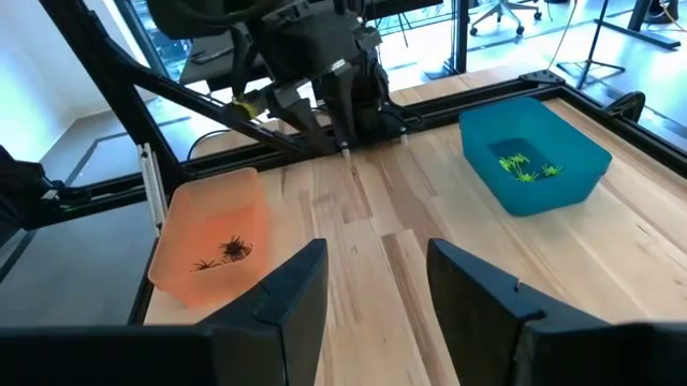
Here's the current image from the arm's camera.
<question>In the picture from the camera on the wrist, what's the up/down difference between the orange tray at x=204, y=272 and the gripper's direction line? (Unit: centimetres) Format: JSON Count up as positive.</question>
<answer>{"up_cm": -16.7}</answer>
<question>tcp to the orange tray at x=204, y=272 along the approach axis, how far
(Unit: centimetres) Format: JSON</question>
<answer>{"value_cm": 23.9}</answer>
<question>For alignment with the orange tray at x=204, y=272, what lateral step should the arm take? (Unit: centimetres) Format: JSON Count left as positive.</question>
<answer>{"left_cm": 17.8}</answer>
